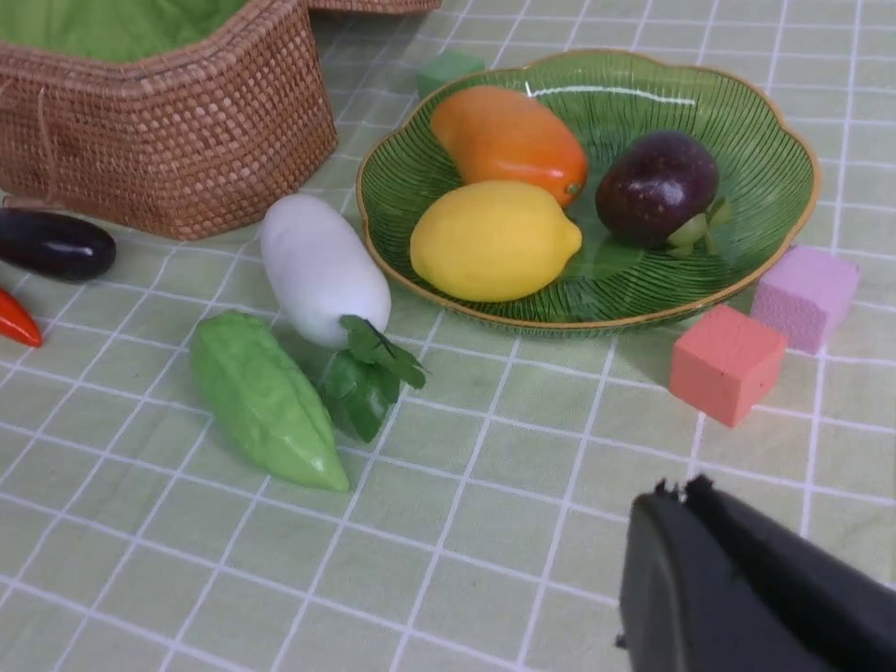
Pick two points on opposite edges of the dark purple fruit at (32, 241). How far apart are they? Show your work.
Physical span ~ 3.8 cm
Endpoints: (27, 270), (38, 211)
Span in the image = sqrt((38 - 27)**2 + (270 - 211)**2) = 60 px
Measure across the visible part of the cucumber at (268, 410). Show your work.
Physical span ~ 4.7 cm
Endpoints: (232, 438), (308, 380)
Span in the image = sqrt((308 - 232)**2 + (438 - 380)**2) = 96 px
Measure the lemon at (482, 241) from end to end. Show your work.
Physical span ~ 9.0 cm
Endpoints: (410, 241), (581, 241)
Span in the image = 581 - 410 = 171 px
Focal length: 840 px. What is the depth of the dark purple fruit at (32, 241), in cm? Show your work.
Depth = focal length * physical span / span in the image = 840 * 3.8 / 60 = 53.2 cm
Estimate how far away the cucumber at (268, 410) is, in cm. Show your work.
Depth = focal length * physical span / span in the image = 840 * 4.7 / 96 = 41.1 cm
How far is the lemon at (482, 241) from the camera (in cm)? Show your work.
Depth = focal length * physical span / span in the image = 840 * 9.0 / 171 = 44.2 cm
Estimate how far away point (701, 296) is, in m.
0.446
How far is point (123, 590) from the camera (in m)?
0.402
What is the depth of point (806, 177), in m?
0.449
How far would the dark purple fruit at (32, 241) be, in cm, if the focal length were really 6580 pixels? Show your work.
Depth = focal length * physical span / span in the image = 6580 * 3.8 / 60 = 416.7 cm
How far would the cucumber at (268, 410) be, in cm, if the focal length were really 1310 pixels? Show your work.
Depth = focal length * physical span / span in the image = 1310 * 4.7 / 96 = 64.1 cm
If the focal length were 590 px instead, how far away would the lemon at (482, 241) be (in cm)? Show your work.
Depth = focal length * physical span / span in the image = 590 * 9.0 / 171 = 31.1 cm
